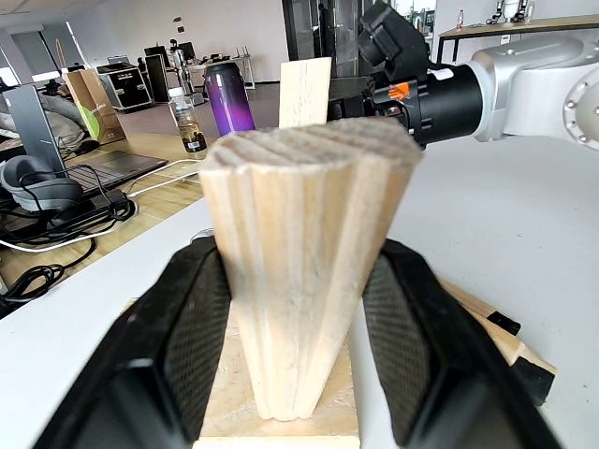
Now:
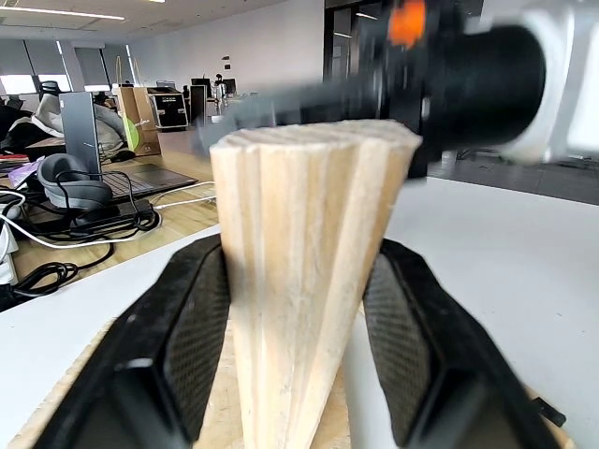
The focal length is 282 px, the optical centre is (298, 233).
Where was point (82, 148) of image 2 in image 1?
[40, 146]
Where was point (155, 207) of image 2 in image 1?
[129, 195]
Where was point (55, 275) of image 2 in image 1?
[43, 278]
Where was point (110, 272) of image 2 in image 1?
[97, 266]
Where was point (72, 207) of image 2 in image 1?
[45, 209]
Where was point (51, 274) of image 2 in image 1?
[38, 277]
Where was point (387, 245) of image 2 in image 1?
on the gripper
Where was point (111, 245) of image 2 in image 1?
[92, 240]
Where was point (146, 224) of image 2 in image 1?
[123, 213]
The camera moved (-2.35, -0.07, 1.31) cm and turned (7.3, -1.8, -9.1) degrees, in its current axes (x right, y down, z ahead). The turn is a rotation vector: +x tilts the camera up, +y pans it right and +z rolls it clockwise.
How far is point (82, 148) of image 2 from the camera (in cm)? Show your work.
Match in image 1: (40, 146)
Lens distortion: small
Corrected for the turn = (40, 146) rotated by (-7.3, 1.8, 9.1) degrees = (78, 150)
Parallax in x = 78 - 82 = -4 px, too small to triangulate
Depth by eye ≈ 68.2 cm
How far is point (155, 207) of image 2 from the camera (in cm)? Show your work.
Match in image 1: (129, 195)
Lens distortion: small
Corrected for the turn = (129, 195) rotated by (-7.3, 1.8, 9.1) degrees = (148, 207)
Parallax in x = 148 - 155 = -7 px, too small to triangulate
Depth by eye ≈ 67.6 cm
